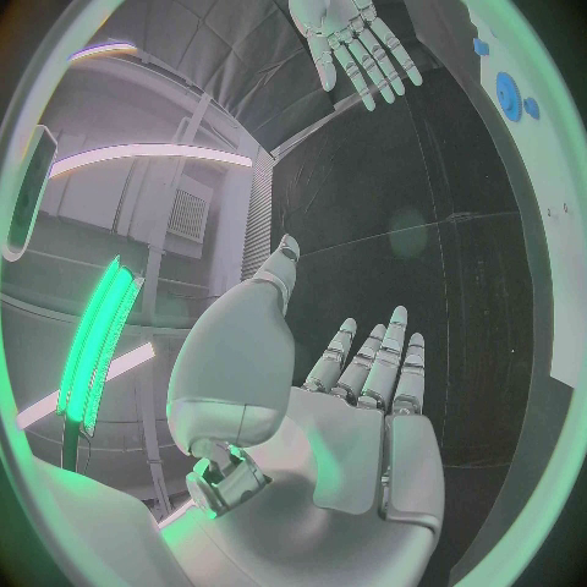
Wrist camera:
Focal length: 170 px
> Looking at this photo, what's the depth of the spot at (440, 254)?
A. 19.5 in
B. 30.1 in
A.
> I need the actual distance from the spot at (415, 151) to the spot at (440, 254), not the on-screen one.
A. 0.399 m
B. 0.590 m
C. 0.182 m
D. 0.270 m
A.
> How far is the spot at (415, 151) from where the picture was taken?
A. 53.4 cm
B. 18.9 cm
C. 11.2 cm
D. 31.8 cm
A.
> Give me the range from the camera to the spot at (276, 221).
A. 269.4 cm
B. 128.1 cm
B.
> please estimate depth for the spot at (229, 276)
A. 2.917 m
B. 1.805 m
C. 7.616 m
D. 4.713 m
B.
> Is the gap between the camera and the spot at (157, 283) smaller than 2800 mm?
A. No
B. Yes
B.
